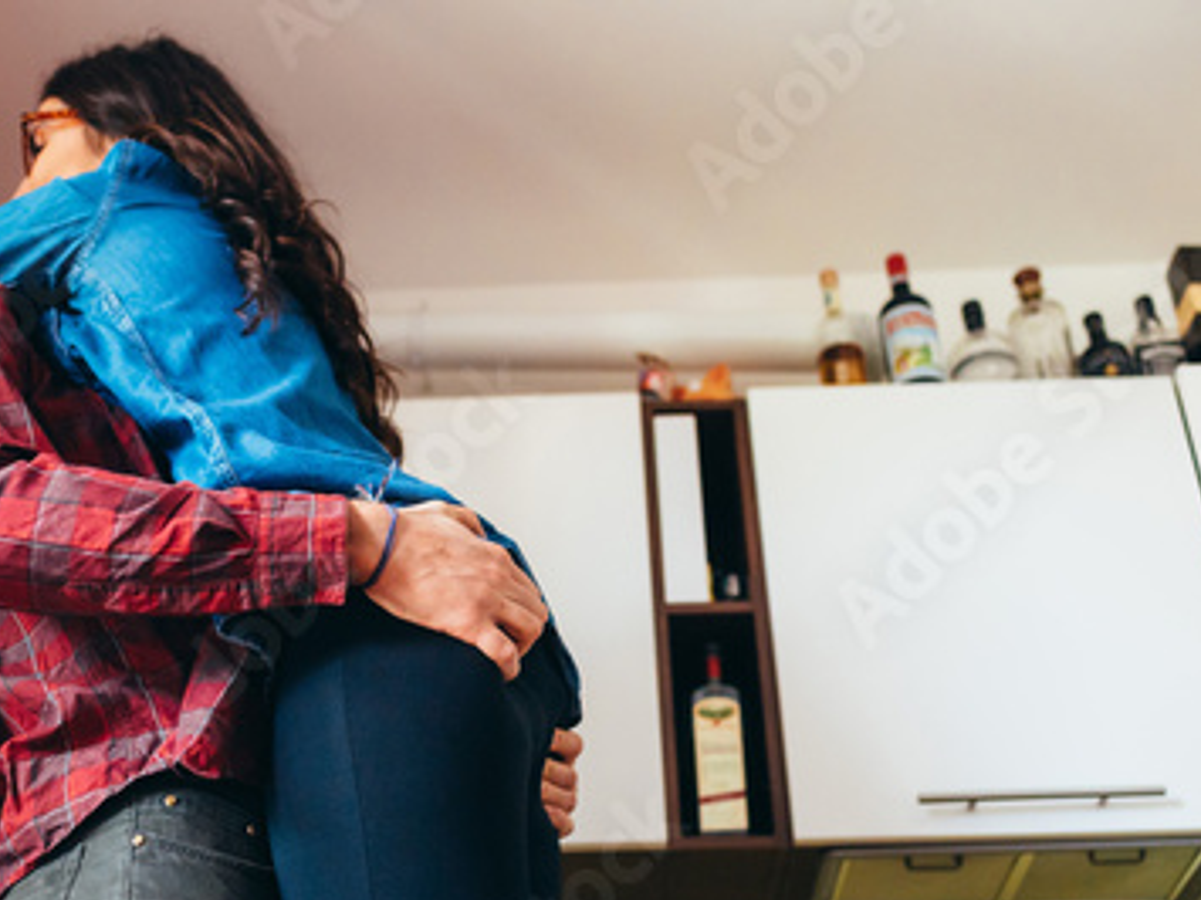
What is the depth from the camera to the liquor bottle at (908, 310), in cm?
235.0
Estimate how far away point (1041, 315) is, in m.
2.463
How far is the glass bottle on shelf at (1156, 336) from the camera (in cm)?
238.5
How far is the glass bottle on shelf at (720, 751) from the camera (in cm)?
202.9
